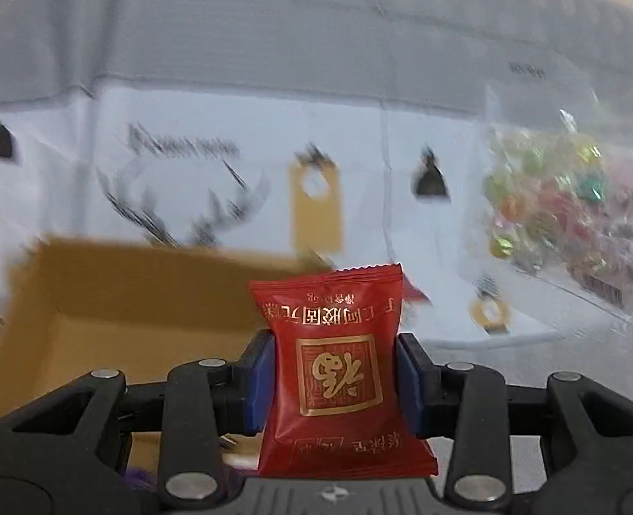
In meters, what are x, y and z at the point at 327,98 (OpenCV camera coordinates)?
(0.013, -0.199, 0.594)

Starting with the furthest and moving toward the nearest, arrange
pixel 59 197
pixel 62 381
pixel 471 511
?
pixel 59 197
pixel 62 381
pixel 471 511

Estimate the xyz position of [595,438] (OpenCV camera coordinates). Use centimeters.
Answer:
(4.5, 3.0, 6.7)

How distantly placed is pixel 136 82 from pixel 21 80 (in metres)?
0.166

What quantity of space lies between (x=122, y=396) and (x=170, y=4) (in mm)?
576

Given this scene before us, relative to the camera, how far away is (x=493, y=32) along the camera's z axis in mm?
652

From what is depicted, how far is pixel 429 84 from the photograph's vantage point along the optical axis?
2.088 feet

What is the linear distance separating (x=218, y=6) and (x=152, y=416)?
0.579 m

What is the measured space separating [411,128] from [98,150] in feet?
1.298

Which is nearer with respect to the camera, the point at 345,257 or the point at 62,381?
the point at 62,381

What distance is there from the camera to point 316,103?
59.0 centimetres

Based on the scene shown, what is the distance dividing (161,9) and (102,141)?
0.596 feet

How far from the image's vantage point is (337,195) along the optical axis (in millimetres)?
591

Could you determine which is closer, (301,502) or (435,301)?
(301,502)

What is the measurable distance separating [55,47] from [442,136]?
529 millimetres

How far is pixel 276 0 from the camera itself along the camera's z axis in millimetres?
570

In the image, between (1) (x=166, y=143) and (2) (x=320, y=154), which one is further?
(2) (x=320, y=154)

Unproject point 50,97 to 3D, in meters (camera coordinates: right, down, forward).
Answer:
(-0.331, -0.190, 0.520)

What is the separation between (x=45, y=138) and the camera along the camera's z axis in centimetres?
50.0

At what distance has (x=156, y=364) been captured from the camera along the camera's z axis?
1.479 feet

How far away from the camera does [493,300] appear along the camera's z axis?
2.045 ft

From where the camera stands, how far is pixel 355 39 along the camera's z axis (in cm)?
60.2

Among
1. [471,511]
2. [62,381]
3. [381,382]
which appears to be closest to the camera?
[471,511]
